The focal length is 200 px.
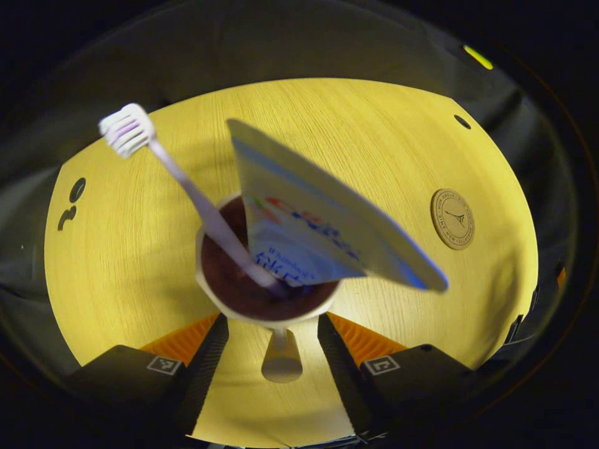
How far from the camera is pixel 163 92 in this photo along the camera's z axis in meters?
0.192

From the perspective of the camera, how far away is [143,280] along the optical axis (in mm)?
157

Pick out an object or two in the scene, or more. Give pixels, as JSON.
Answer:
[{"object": "cup", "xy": [264, 296]}]

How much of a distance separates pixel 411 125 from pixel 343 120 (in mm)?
135

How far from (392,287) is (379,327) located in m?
0.049

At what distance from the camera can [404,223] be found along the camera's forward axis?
204mm

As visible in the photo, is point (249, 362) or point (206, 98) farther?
point (206, 98)

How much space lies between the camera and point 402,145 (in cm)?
24.3

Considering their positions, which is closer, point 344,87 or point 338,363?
point 338,363

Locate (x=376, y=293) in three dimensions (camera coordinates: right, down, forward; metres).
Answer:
(0.079, 0.076, 0.178)

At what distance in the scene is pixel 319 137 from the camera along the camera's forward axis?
0.754ft

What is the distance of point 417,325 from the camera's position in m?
0.170

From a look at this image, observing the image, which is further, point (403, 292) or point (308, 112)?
point (308, 112)

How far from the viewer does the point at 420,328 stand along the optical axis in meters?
0.168

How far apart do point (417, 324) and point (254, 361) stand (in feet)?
0.586

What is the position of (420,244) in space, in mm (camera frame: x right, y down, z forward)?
(141, 25, 199)

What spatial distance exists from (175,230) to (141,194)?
81mm

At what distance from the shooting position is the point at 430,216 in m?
0.211
